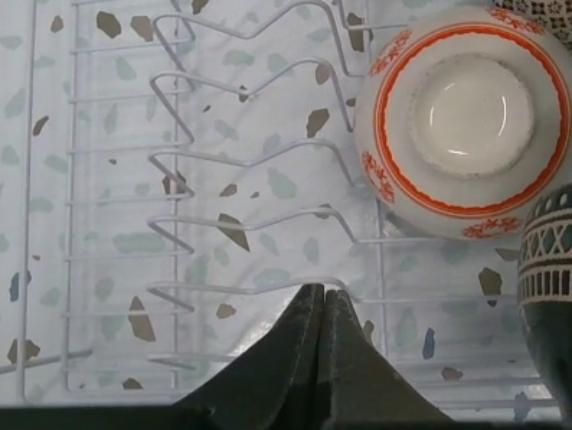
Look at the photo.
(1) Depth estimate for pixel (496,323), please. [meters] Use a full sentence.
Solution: From where the picture was taken, pixel (496,323) is about 0.291 m away.
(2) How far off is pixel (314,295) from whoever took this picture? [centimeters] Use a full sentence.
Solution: From where the picture was taken, pixel (314,295) is about 13.8 cm away.
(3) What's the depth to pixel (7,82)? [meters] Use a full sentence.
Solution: The distance between the lens and pixel (7,82) is 0.371 m.
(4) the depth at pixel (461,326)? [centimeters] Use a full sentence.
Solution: From the viewpoint of this photo, pixel (461,326) is 29.5 cm away.
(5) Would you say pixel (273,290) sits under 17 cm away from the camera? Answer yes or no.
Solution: No.
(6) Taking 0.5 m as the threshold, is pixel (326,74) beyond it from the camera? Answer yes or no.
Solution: No.
